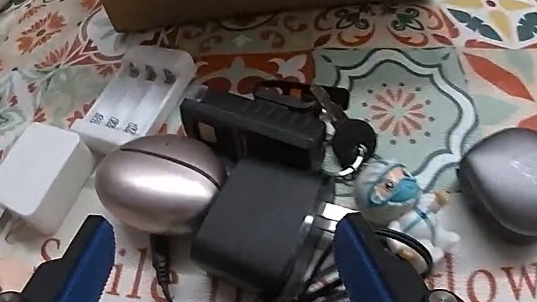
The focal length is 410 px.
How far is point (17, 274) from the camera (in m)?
0.15
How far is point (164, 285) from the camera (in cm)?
16.1
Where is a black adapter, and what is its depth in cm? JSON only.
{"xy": [255, 239], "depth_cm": 14.3}
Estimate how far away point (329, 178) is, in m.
0.16
